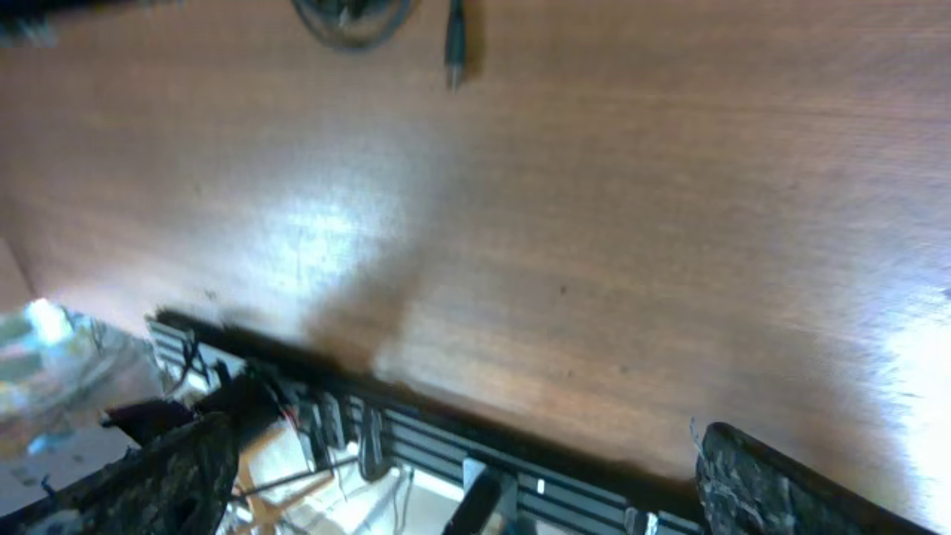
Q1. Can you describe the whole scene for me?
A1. A brown wood-grain tabletop with bright glare spots fills most of the view, and a dark cable with a plug lies on it near the top. A dark grooved rail runs along the table's edge at the bottom, with black gripper fingers reaching in at the lower corners. Beyond the edge, the background is blurry and cluttered.

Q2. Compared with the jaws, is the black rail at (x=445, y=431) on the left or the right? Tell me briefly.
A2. Left for the black rail at (x=445, y=431).

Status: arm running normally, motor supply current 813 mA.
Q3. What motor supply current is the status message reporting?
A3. The motor supply current is reported as 813 mA.

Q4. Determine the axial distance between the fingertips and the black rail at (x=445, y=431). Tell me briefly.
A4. 0.229 metres in the pointing direction.

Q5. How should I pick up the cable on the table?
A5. Grip it gently by the plug body rather than tugging on the thin wire.

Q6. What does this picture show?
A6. It shows a mostly bare, shiny brown wooden table with a dark cable on it and a dark metal rail along its edge.

